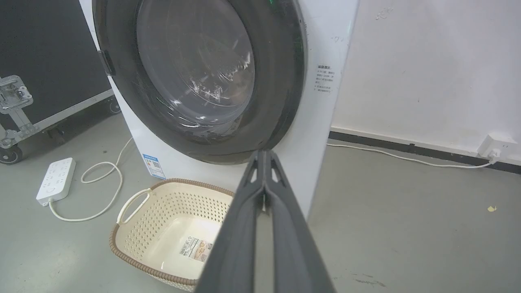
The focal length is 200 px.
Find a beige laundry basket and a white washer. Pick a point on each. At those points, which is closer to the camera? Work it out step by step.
Beige laundry basket: at (161, 240), depth: about 59.7 cm
White washer: at (225, 66), depth: about 45.0 cm
Comparison: 45.0 < 59.7
Answer: white washer
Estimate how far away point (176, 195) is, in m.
0.620
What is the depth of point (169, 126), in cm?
52.5
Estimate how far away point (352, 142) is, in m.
0.974
